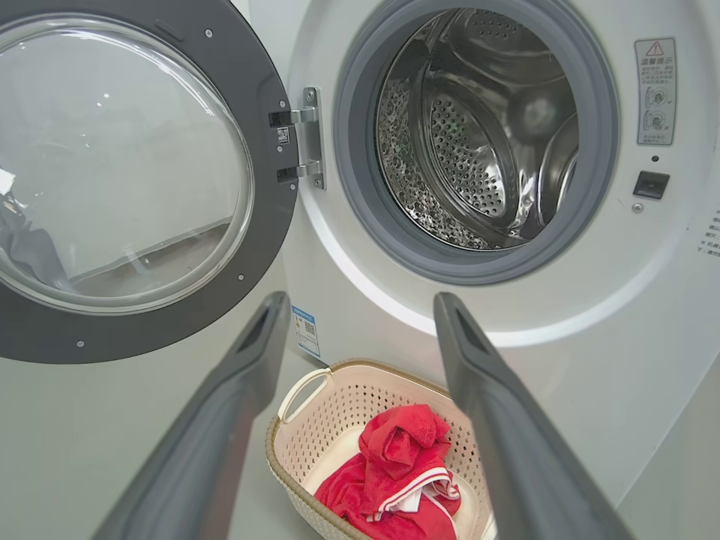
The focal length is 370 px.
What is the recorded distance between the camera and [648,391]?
1.201 feet

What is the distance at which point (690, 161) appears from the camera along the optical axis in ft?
0.97

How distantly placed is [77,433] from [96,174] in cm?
54.2

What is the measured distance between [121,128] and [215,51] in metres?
0.13

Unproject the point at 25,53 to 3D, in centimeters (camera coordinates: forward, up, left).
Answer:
(29.8, 18.3, 28.0)

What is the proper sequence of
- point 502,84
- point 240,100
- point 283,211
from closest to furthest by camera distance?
point 240,100 → point 283,211 → point 502,84

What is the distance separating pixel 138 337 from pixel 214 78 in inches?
12.38

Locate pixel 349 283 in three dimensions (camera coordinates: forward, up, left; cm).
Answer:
(56.4, -2.0, 1.6)

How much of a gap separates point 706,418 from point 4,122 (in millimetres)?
1076

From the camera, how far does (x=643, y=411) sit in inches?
14.85

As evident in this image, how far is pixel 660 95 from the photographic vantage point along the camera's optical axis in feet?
0.97

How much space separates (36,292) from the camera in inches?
13.68

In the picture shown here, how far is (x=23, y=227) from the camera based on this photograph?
32.4 cm

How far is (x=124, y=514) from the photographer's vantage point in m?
0.05

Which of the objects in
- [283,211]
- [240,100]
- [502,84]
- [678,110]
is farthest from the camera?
[502,84]

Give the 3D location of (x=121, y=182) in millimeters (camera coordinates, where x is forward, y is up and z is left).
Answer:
(364, 88, 240)

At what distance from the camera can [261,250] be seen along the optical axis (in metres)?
0.52

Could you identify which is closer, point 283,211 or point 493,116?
point 283,211

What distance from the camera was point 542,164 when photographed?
70.3cm

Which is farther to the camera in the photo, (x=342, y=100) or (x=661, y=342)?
(x=342, y=100)

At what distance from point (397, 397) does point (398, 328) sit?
0.381 feet

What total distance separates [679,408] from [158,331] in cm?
58.4

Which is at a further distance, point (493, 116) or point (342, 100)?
point (493, 116)
